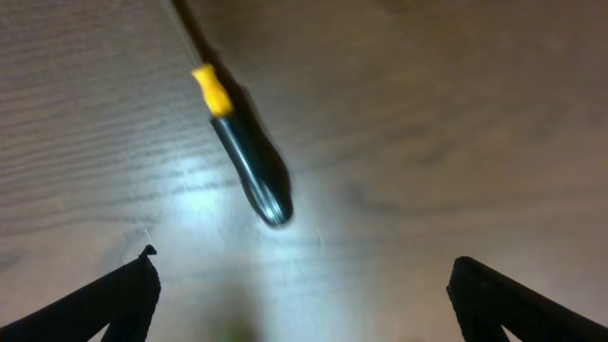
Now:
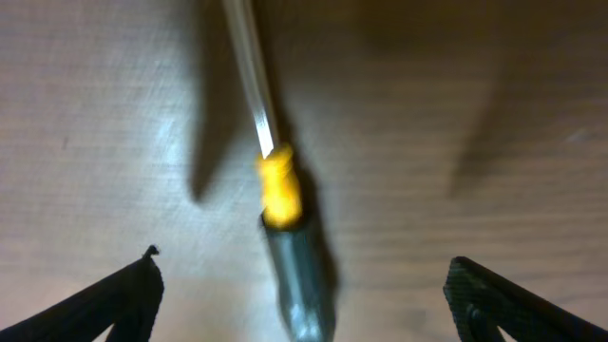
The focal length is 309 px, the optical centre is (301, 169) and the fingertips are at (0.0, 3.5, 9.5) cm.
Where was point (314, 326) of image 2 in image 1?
[275, 202]
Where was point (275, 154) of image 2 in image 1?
[201, 67]
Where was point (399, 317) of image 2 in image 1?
[346, 194]
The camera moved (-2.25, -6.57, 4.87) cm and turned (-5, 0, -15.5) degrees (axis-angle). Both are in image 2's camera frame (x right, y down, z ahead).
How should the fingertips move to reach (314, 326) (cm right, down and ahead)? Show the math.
Match in image 1: (275, 202)
Lens distortion: small
Corrected for the turn = (275, 202) rotated by (5, 0, 15.5) degrees = (271, 167)
Shift in y = 167 - 326 = -159 px
Pixels from centre = 167 - 169 = -2 px
Depth = (focal length × move down - pixels from centre × move ahead) / shift = (309 × (-6.57) - (-2) × 4.87) / (-159) = (-2030.13 - (-9.74)) / (-159) = -2020.39 / (-159) = 12.7 cm
Right of the camera = (x - centre x) × depth / focal length = (314 - 301) × 12.7 / 309 = 0.5 cm
Down from the camera = (y - centre y) × depth / focal length = (326 - 169) × 12.7 / 309 = 6.5 cm
From the fingertips = (right, down, depth) - fingertips = (0.5, 6.5, 12.7) - (0.0, 3.5, 9.5) = (0.5, 3.0, 3.2) cm
Between the fingers? no
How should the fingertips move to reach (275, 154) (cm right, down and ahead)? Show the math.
Match in image 1: (201, 67)
Lens distortion: small
Corrected for the turn = (201, 67) rotated by (5, 0, 15.5) degrees = (233, 12)
Shift in y = 12 - 154 = -142 px
Pixels from centre = 12 - 169 = -157 px
Depth = (focal length × move down - pixels from centre × move ahead) / shift = (309 × (-6.57) - (-157) × 4.87) / (-142) = (-2030.13 - (-764.59)) / (-142) = -1265.54 / (-142) = 8.9 cm
Right of the camera = (x - centre x) × depth / focal length = (275 - 301) × 8.9 / 309 = -0.7 cm
Down from the camera = (y - centre y) × depth / focal length = (154 - 169) × 8.9 / 309 = -0.4 cm
From the fingertips = (right, down, depth) - fingertips = (-0.7, -0.4, 8.9) - (0.0, 3.5, 9.5) = (-0.7, -3.9, -0.6) cm
Between the fingers? no
